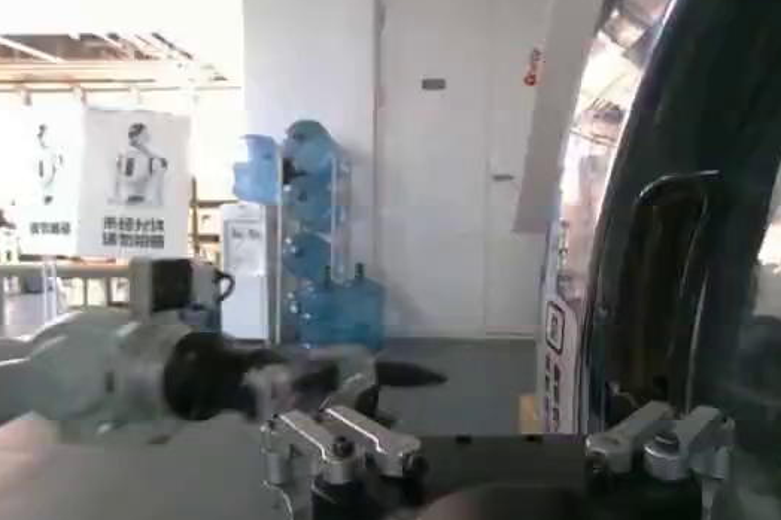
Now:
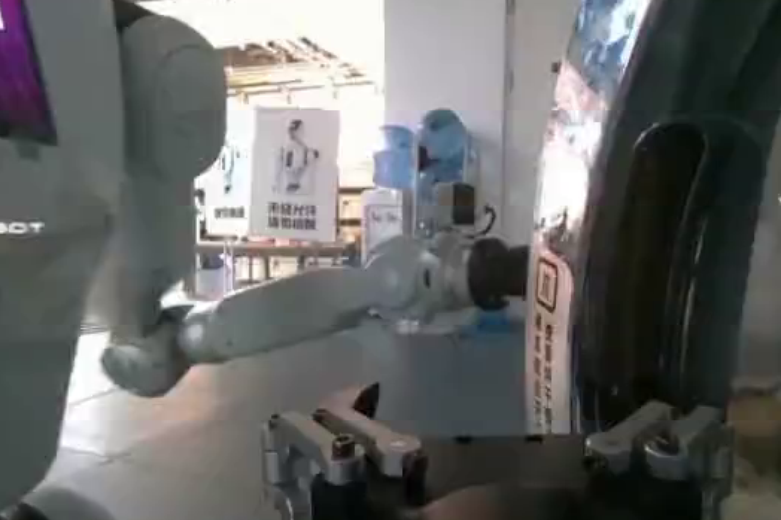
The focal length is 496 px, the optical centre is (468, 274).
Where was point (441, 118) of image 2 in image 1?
[309, 130]
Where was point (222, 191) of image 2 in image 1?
[41, 202]
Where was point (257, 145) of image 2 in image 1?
[87, 150]
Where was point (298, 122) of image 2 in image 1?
[140, 127]
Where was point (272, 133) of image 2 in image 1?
[106, 137]
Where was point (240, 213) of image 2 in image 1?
[65, 229]
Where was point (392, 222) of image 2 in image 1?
[254, 240]
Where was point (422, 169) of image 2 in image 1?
[287, 182]
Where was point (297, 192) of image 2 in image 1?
[140, 205]
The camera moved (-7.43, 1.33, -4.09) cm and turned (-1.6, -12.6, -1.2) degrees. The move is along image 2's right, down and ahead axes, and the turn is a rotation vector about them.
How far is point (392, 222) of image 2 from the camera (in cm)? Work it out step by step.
Same point in image 1: (254, 240)
Lens distortion: small
Without the rotation = (254, 240) rotated by (1.6, 12.6, 1.2) degrees = (374, 226)
Shift in x = 374 - 392 = -18 px
Pixels from centre = 374 - 468 = -94 px
Depth = (focal length × move right - pixels from centre × move ahead) / shift = (496 × (-7.43) - (-94) × (-4.09)) / (-18) = (-3685.28 - 384.46) / (-18) = -4069.74 / (-18) = 226.1 cm
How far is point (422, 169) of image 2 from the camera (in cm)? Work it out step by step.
Same point in image 1: (287, 182)
Lens distortion: small
Without the rotation = (287, 182) rotated by (1.6, 12.6, 1.2) degrees = (404, 170)
Shift in x = 404 - 422 = -18 px
Pixels from centre = 404 - 468 = -64 px
Depth = (focal length × move right - pixels from centre × move ahead) / shift = (496 × (-7.43) - (-64) × (-4.09)) / (-18) = (-3685.28 - 261.76) / (-18) = -3947.04 / (-18) = 219.3 cm
